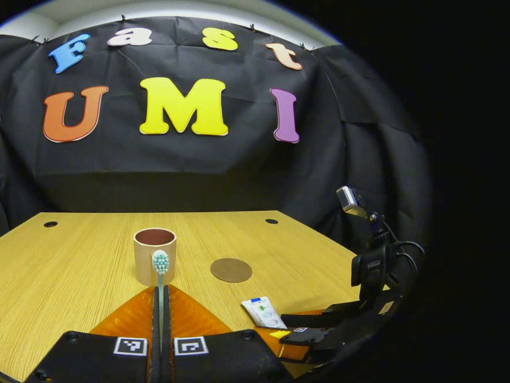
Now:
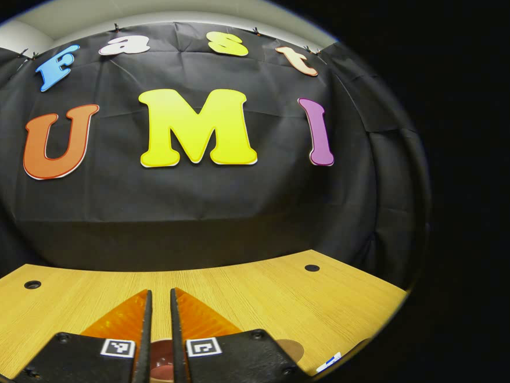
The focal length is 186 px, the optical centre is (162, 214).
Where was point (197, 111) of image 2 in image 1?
[184, 95]
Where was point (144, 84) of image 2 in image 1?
[144, 72]
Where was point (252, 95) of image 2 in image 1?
[232, 83]
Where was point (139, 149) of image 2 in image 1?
[139, 120]
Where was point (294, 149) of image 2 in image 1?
[261, 127]
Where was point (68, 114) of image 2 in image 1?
[82, 92]
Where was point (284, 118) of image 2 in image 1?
[256, 103]
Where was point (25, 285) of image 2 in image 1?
[44, 225]
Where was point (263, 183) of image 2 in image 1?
[231, 150]
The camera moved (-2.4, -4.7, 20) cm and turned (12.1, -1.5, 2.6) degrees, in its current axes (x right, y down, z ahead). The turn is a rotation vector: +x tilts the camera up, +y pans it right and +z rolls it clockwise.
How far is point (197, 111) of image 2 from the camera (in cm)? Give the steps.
Same point in image 1: (184, 95)
Lens distortion: too large to triangulate
Depth by eye ≈ 50.6 cm
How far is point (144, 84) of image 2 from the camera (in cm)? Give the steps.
Same point in image 1: (144, 72)
Lens distortion: too large to triangulate
Depth by eye ≈ 50.2 cm
